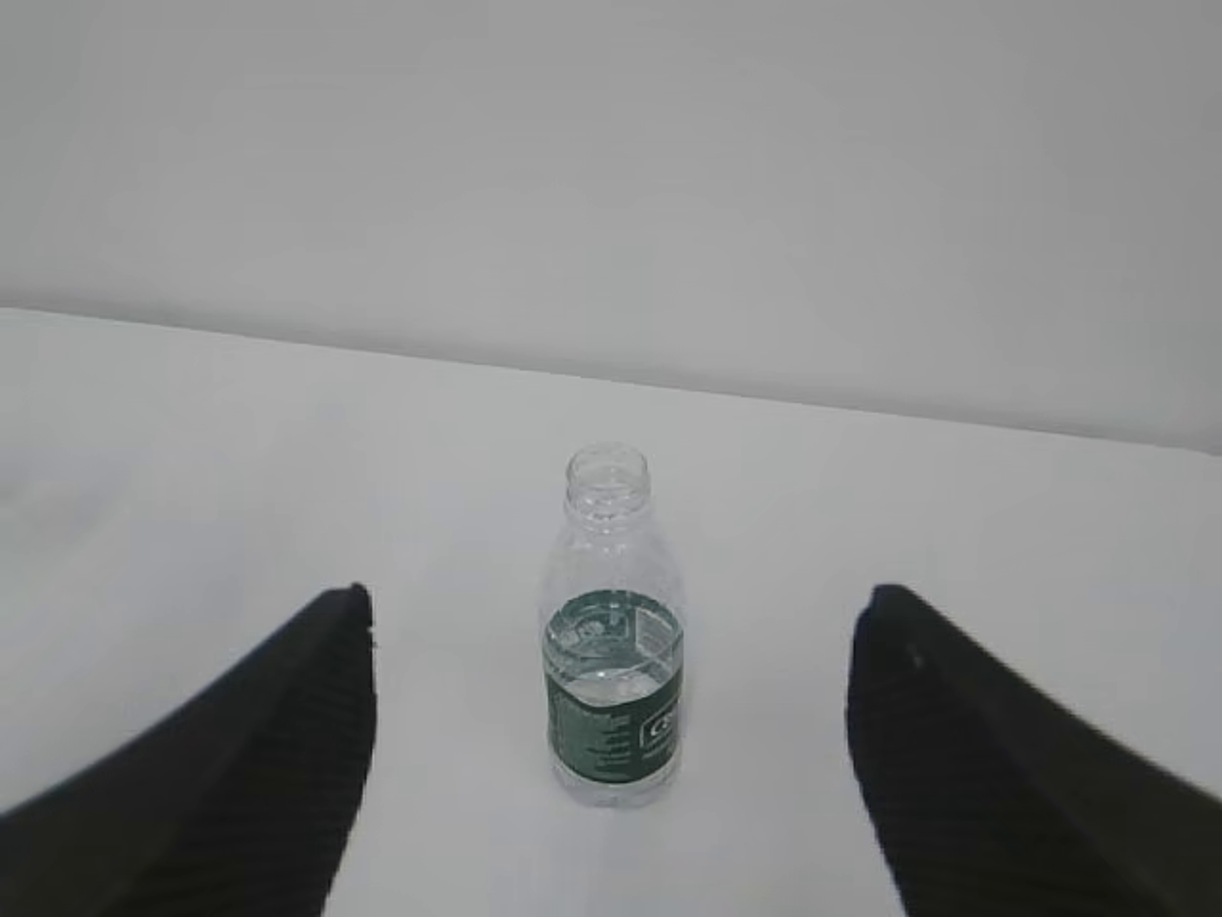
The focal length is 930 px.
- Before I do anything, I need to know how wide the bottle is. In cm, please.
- about 5.5 cm
